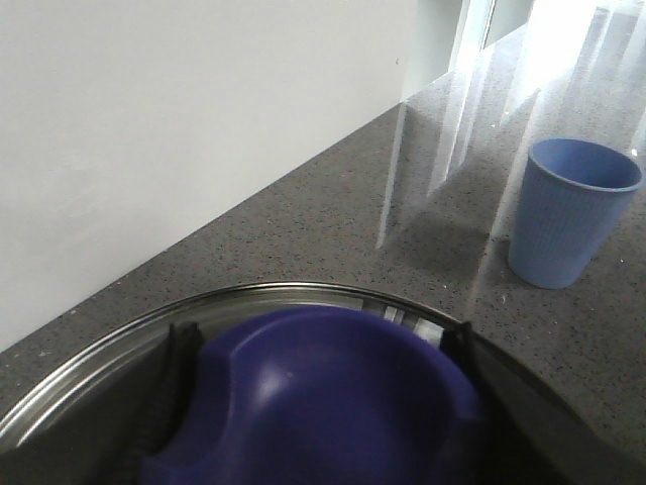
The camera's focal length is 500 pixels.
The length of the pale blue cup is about 12 centimeters.
